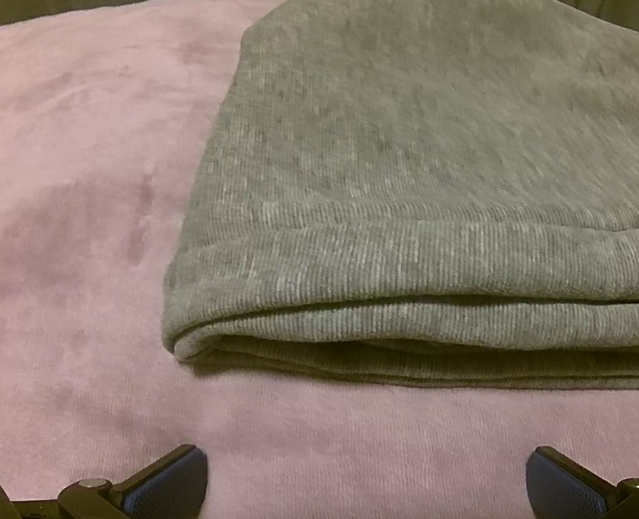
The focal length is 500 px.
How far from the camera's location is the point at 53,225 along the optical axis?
0.209m

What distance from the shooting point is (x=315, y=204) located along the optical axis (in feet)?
0.515

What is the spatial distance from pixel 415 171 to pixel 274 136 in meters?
0.054

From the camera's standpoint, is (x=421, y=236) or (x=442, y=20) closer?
(x=421, y=236)

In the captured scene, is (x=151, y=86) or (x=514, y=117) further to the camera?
(x=151, y=86)

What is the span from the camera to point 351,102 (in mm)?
194

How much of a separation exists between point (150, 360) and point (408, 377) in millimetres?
89

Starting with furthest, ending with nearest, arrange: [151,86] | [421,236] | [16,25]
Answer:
[16,25], [151,86], [421,236]

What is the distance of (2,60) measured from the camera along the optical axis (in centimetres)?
36.7

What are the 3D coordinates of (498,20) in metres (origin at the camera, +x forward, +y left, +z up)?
(0.247, -0.094, 0.136)

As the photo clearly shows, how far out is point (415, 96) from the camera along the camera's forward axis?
0.210 metres

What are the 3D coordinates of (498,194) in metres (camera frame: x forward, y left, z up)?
(0.187, -0.068, 0.027)

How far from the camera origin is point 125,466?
0.141 metres

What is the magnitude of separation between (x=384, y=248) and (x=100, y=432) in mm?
107

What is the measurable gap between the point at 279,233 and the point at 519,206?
91 mm

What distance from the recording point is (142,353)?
0.555ft

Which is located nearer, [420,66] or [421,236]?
[421,236]

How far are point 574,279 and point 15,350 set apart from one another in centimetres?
19.4

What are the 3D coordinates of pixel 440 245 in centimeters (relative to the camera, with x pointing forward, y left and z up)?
(13.6, -3.3, 0.4)

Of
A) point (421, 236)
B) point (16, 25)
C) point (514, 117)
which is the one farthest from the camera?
point (16, 25)

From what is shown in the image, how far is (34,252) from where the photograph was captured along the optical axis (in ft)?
0.650

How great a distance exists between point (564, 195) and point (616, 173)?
0.041 meters

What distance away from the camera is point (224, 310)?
14.0 cm
